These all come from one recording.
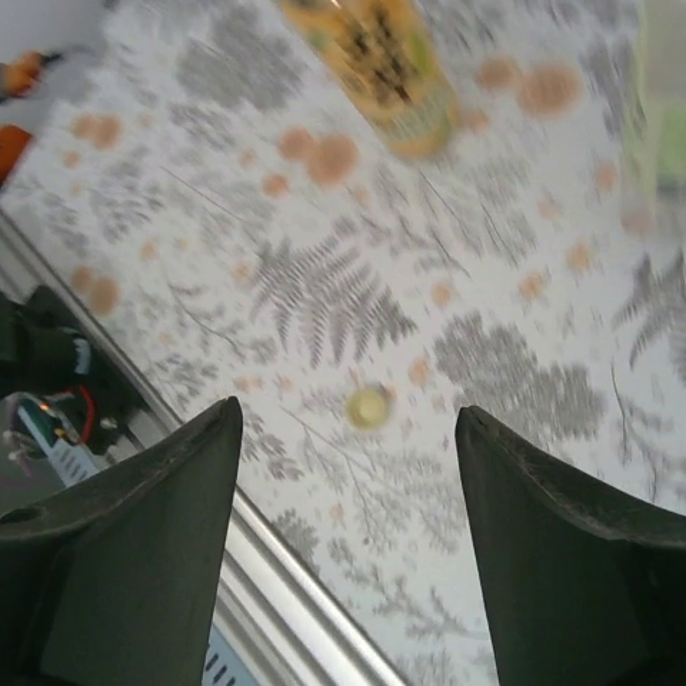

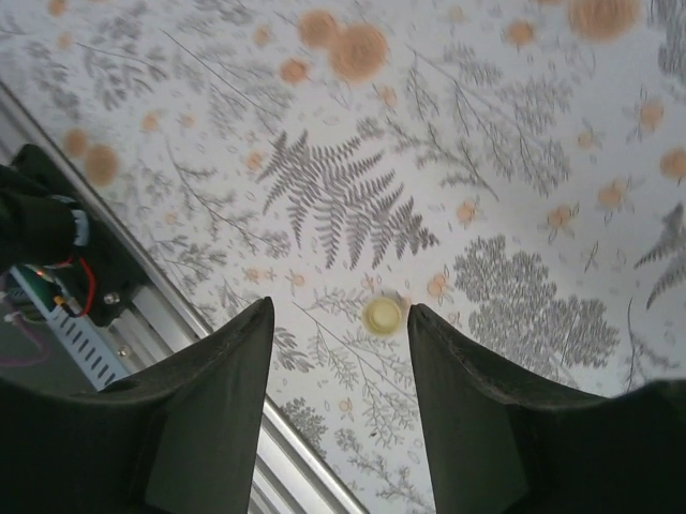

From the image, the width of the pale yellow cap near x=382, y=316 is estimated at 1.2 inches.
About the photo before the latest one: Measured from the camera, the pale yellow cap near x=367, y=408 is 16.4 inches away.
